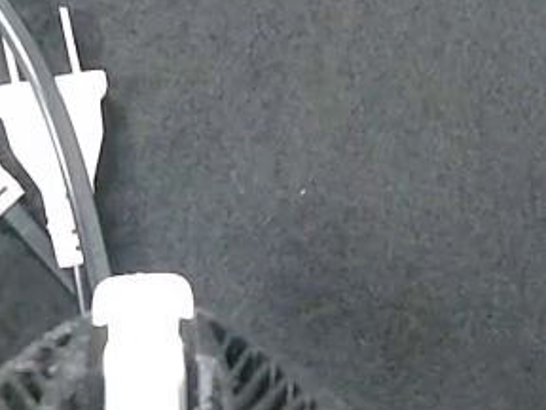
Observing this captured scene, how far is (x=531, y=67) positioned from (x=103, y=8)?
3.83 inches

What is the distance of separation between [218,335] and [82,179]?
5.4cm

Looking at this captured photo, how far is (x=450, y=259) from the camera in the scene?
19.6 centimetres

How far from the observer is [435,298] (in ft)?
0.639

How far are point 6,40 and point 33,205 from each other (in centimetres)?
3.4

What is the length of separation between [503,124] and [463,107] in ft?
0.033

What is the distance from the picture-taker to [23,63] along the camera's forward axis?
6.49 inches

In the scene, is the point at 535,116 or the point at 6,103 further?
the point at 535,116

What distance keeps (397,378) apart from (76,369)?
0.096 metres

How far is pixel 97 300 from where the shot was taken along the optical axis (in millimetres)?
129

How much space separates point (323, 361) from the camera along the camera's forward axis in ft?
0.619

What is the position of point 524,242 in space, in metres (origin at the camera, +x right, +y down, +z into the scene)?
(0.056, 0.008, 0.200)

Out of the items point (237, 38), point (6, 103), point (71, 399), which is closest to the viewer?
point (71, 399)

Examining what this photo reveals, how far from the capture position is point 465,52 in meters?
0.200

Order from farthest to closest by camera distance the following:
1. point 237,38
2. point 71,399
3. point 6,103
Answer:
point 237,38
point 6,103
point 71,399

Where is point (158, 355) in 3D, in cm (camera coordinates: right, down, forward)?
(-1.6, 2.1, 12.0)

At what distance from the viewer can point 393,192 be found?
0.194m

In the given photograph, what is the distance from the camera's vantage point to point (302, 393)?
0.110 meters

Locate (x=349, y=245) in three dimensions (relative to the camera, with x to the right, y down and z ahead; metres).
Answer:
(0.017, 0.009, 0.192)

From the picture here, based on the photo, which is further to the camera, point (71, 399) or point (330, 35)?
point (330, 35)

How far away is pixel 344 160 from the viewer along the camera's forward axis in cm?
19.3

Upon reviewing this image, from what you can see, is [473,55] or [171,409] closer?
[171,409]

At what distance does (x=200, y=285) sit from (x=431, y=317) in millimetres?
52
